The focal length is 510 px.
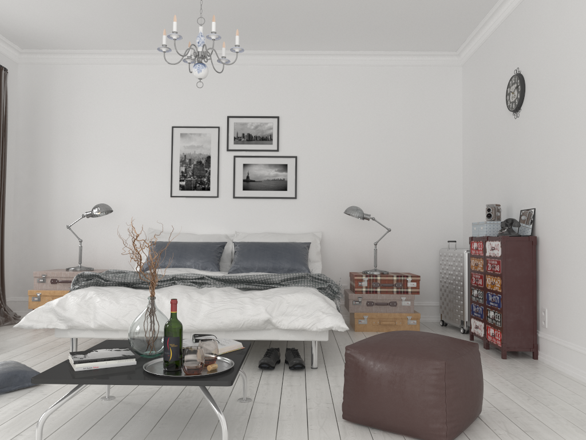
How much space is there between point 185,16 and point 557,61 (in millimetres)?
3281

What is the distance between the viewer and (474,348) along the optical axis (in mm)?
2515

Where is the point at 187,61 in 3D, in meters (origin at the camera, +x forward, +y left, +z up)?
(3.66, 0.76, 1.14)

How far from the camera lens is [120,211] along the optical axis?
5769 mm

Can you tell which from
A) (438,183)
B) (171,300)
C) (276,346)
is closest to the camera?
(171,300)

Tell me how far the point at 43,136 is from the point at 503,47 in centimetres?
496

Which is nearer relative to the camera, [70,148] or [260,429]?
[260,429]

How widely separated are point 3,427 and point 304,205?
12.7 ft

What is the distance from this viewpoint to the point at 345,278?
5.71 metres

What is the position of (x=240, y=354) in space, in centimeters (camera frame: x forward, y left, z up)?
(251, 26, -66)

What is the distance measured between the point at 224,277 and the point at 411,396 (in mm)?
1984

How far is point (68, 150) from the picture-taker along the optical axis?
5.80 metres

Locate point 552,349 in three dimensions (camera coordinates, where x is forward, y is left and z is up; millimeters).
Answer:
(3659, -1871, -935)

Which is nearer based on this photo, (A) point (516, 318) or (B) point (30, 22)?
(A) point (516, 318)

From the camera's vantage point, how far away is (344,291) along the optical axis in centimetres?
541

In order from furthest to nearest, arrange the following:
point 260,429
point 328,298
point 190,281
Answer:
point 190,281 > point 328,298 > point 260,429

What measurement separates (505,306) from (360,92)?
2981 mm

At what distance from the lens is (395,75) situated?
5.80 m

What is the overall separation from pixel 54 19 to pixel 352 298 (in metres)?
4.00

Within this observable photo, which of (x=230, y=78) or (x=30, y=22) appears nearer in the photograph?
(x=30, y=22)

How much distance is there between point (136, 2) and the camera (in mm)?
4597

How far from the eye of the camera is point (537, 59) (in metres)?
3.95

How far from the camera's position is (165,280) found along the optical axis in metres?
3.88
